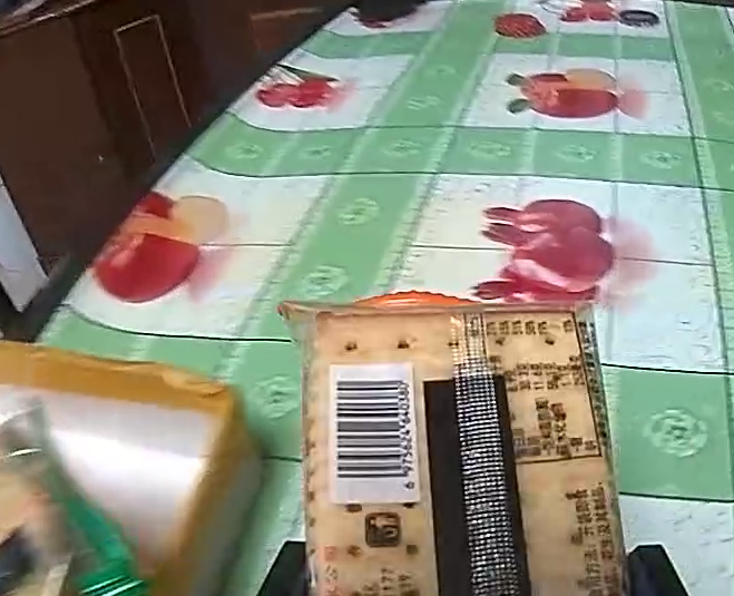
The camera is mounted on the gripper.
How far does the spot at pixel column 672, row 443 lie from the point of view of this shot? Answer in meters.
Looks like 0.211 m.
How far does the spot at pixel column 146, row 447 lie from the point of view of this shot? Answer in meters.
Looks like 0.235 m.
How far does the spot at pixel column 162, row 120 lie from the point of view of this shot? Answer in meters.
Looks like 1.469 m.
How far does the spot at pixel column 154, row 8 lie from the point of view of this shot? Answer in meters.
Looks like 1.316 m.
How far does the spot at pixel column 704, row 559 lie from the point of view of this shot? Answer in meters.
Looks like 0.176 m.
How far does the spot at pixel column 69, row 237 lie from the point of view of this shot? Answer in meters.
Looks like 1.655 m.
